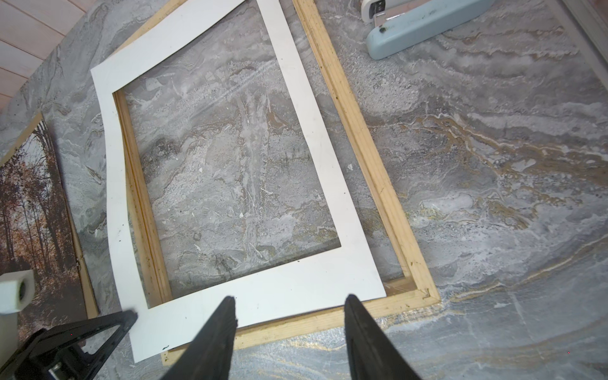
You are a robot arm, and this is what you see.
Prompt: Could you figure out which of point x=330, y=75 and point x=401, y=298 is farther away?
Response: point x=330, y=75

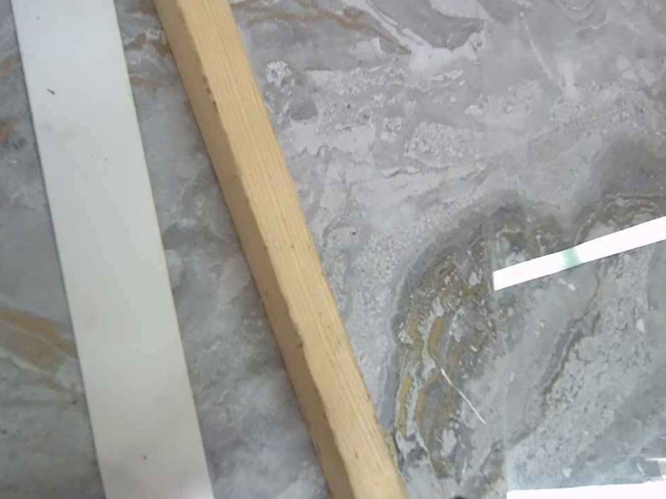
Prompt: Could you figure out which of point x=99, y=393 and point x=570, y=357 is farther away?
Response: point x=570, y=357

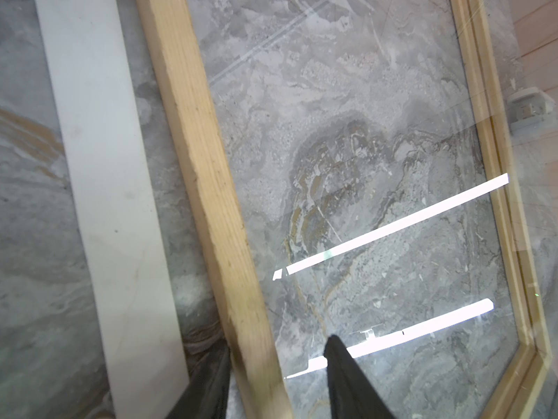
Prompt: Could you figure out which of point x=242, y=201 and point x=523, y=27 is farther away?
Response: point x=523, y=27

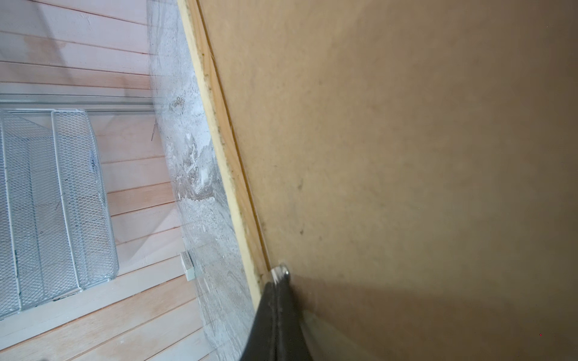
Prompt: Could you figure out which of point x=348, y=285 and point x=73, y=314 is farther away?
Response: point x=73, y=314

